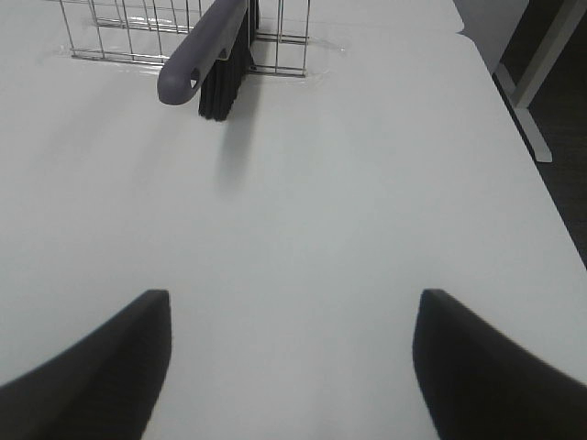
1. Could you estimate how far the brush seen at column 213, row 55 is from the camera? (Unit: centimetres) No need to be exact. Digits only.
43
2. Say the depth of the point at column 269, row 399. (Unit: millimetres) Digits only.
335
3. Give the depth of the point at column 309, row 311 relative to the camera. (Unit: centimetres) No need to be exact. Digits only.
38
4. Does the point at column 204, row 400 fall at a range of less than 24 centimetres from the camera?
no
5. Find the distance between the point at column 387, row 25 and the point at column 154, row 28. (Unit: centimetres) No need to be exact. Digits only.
35
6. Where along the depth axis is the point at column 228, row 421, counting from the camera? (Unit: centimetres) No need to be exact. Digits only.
32
